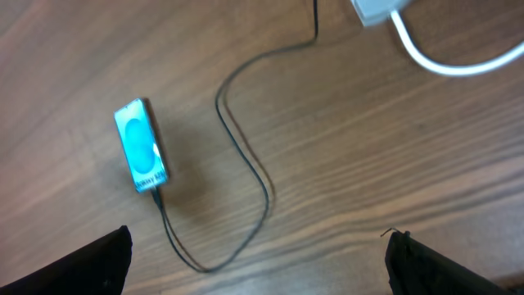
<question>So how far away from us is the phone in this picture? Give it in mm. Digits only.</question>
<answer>431</answer>
